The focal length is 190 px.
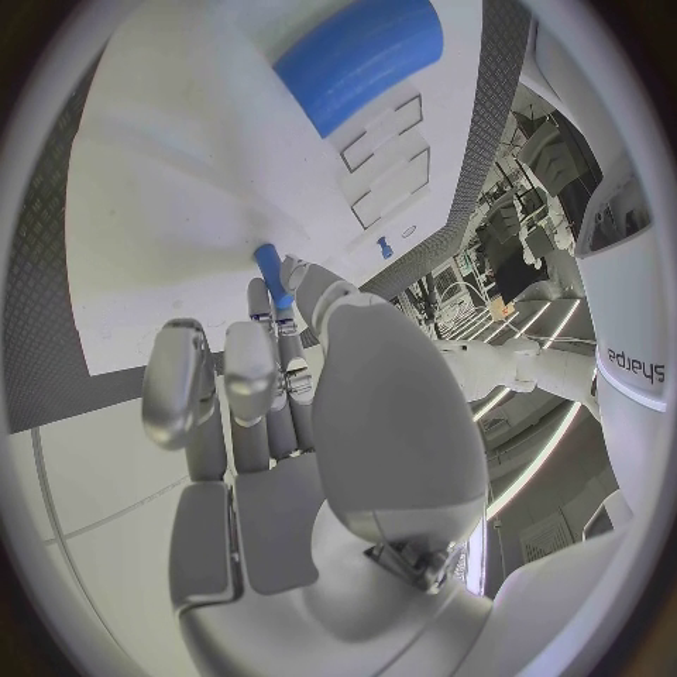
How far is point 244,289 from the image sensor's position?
0.169 m

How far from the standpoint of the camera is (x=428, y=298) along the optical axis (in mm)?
771

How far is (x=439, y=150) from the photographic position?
113 mm

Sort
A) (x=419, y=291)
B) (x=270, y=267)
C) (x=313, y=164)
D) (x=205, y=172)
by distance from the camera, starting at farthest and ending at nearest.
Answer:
(x=419, y=291) > (x=270, y=267) > (x=313, y=164) > (x=205, y=172)

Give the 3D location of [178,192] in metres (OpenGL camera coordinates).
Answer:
(-0.074, 0.056, -0.064)

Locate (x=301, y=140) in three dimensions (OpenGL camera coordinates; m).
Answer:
(-0.016, 0.080, -0.076)

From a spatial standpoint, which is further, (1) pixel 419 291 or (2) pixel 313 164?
(1) pixel 419 291

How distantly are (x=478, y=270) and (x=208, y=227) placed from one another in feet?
12.049

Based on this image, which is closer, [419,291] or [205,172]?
[205,172]

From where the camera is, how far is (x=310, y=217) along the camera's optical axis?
13.3 cm

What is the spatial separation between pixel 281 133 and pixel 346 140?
38 millimetres

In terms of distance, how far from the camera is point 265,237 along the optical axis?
127 millimetres

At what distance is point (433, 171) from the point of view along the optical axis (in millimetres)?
135

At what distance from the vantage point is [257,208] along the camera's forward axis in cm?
10.1

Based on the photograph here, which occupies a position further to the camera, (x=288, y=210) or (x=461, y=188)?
(x=461, y=188)

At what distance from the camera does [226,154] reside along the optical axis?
0.064 meters

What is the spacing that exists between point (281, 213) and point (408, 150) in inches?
3.84

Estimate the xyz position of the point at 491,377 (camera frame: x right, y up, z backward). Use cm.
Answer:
(35.9, -7.3, -33.5)

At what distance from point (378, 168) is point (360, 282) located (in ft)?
0.713

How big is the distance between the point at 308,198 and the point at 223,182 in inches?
2.24

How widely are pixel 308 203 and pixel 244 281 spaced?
0.081 m

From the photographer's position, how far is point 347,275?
0.266 meters

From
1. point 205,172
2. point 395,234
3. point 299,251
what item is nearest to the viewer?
point 205,172
